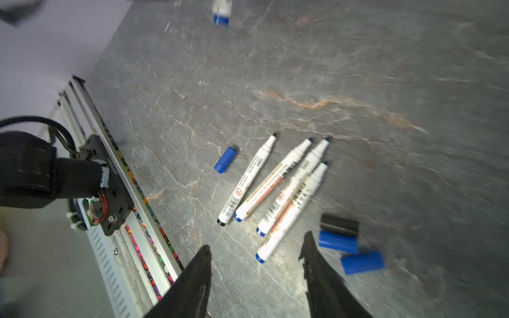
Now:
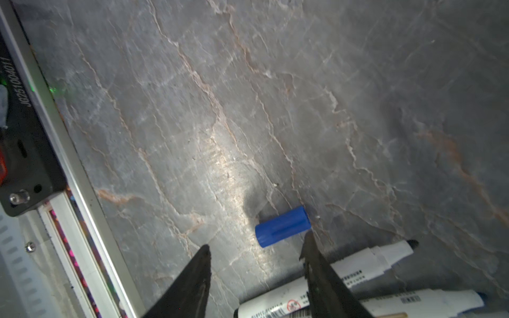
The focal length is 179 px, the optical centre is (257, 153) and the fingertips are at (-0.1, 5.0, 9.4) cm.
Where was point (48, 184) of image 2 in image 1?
[125, 205]
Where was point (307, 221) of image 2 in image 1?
[236, 154]
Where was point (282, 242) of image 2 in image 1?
[230, 169]
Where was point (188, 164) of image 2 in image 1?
[184, 159]
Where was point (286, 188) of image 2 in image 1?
[224, 144]
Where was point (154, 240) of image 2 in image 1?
[176, 208]
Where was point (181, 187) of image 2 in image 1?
[183, 172]
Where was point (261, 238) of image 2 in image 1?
[216, 168]
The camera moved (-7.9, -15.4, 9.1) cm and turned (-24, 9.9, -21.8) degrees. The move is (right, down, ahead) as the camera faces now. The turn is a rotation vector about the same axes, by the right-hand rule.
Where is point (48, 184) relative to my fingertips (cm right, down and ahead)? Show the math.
In image 1: (125, 205)
Lens distortion: small
Corrected for the turn = (125, 205) rotated by (24, -9.9, 21.8) degrees = (68, 62)
Parallax in y = 62 − 184 = -122 px
Pixels from centre = 62 − 153 = -91 px
Depth = (focal length × move down − pixels from centre × move ahead) ÷ parallax = (179 × (-15.4) − (-91) × 9.1) ÷ (-122) = (-2756.6 − (-828.1)) ÷ (-122) = -1928.5 ÷ (-122) = 15.8 cm
Right of the camera ≈ -18.6 cm
Down from the camera ≈ 2.6 cm
Offset = (right, down, depth) − fingertips = (-18.6, 2.6, 15.8) − (-0.1, 5.0, 9.4) = (-18.5, -2.4, 6.4) cm
If I closed now, would that point be between the fingertips? no
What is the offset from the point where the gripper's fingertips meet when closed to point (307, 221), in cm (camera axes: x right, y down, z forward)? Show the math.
In image 1: (236, 154)
Lens distortion: small
Corrected for the turn = (236, 154) rotated by (24, -9.9, 21.8) degrees = (217, 59)
Parallax in y = 59 − 221 = -162 px
Pixels from centre = 59 − 153 = -94 px
Depth = (focal length × move down − pixels from centre × move ahead) ÷ parallax = (179 × (-15.4) − (-94) × 9.1) ÷ (-162) = (-2756.6 − (-855.4)) ÷ (-162) = -1901.2 ÷ (-162) = 11.7 cm
Right of the camera ≈ 3.2 cm
Down from the camera ≈ 4.2 cm
Offset = (right, down, depth) − fingertips = (3.2, 4.2, 11.7) − (-0.1, 5.0, 9.4) = (3.3, -0.8, 2.3) cm
If I closed now, would that point be between the fingertips? no
